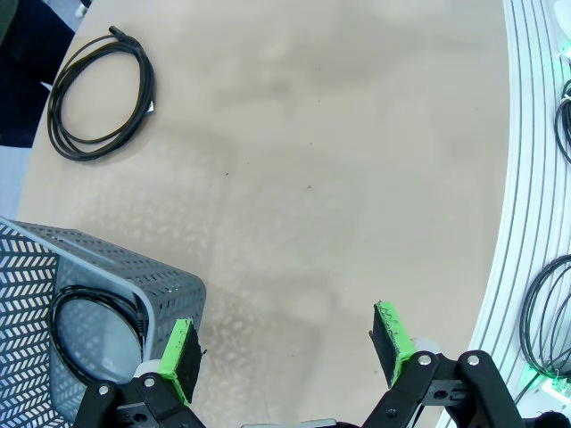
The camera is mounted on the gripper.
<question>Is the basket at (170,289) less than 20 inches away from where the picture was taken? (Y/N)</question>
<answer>Y</answer>
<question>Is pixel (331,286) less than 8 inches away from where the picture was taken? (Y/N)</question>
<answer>N</answer>
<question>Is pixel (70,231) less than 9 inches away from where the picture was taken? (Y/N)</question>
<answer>N</answer>
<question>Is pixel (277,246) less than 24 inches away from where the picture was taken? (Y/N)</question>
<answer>Y</answer>
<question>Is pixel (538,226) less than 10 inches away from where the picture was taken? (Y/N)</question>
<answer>N</answer>
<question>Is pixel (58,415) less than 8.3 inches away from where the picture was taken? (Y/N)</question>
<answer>N</answer>
